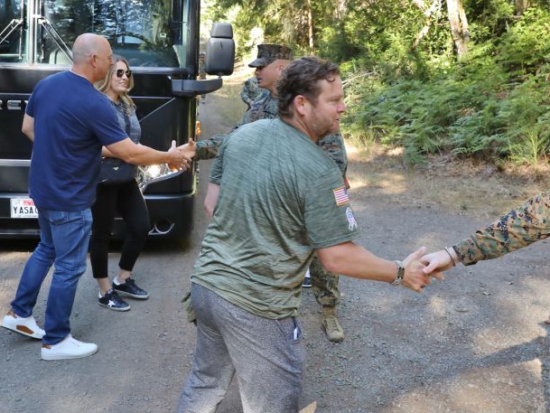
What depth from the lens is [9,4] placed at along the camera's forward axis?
616 cm

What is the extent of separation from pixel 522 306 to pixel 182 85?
3439mm

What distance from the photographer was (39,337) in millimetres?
5043

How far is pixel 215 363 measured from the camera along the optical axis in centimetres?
307

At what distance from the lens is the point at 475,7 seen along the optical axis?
16.6 m

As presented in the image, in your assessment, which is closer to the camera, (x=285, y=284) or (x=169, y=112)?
(x=285, y=284)

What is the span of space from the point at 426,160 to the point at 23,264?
7.46 m

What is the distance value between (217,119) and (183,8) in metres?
12.5

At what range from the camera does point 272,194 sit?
279 centimetres

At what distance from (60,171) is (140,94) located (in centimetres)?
181

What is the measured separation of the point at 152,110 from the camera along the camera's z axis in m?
6.28

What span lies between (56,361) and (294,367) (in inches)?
96.5

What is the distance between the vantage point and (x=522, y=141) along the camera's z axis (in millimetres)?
11150

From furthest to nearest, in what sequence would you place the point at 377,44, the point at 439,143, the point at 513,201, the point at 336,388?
1. the point at 377,44
2. the point at 439,143
3. the point at 513,201
4. the point at 336,388

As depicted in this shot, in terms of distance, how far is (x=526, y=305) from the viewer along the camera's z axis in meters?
5.81

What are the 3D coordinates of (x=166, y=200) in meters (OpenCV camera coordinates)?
(-0.99, -0.06, 6.52)

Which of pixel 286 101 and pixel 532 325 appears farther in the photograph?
pixel 532 325

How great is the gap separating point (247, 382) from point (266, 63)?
3333 millimetres

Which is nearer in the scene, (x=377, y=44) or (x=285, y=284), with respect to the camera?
(x=285, y=284)

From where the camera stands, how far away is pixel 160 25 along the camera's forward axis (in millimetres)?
6416

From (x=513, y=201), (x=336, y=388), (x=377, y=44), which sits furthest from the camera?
(x=377, y=44)

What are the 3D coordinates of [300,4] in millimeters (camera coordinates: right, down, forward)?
(809, -6456, 22317)

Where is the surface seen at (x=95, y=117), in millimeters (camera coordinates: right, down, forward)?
(-1132, -566, 4497)
